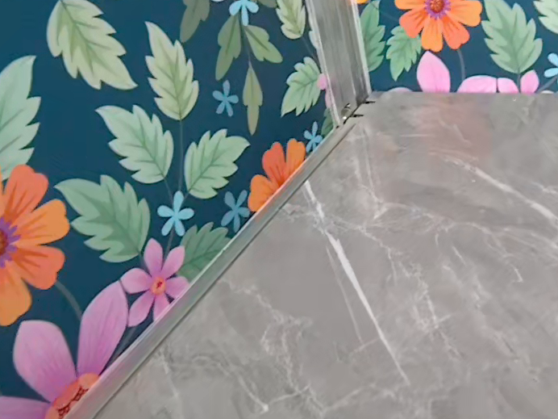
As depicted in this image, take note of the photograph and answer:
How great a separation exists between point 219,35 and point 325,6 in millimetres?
146

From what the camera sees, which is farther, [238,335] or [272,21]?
[272,21]

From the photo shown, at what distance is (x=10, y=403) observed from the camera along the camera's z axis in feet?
1.17

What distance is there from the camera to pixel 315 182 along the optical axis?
1.417 ft

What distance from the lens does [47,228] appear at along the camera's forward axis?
36.2 centimetres

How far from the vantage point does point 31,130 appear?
1.139 feet

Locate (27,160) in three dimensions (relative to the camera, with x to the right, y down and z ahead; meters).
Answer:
(-0.148, -0.030, 0.347)

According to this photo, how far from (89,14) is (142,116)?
0.07 meters

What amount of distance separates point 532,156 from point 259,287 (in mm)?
215

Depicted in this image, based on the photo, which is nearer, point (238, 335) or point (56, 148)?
point (238, 335)

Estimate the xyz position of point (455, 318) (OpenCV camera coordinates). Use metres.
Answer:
(0.094, 0.053, 0.279)

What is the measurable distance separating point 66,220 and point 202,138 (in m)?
0.13

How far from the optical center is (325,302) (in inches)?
12.58

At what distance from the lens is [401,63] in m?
0.56

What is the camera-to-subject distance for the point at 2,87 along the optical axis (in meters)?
0.33

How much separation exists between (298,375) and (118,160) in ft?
0.65

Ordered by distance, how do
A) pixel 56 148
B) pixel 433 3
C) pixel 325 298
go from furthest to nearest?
1. pixel 433 3
2. pixel 56 148
3. pixel 325 298

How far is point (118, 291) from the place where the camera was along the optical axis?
1.339ft

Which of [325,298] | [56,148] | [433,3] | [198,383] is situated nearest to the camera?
[198,383]

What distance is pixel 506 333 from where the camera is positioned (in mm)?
262

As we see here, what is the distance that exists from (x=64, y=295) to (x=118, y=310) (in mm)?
45

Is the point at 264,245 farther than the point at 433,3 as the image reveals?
No

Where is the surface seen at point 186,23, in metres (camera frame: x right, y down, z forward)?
(-0.071, -0.139, 0.431)
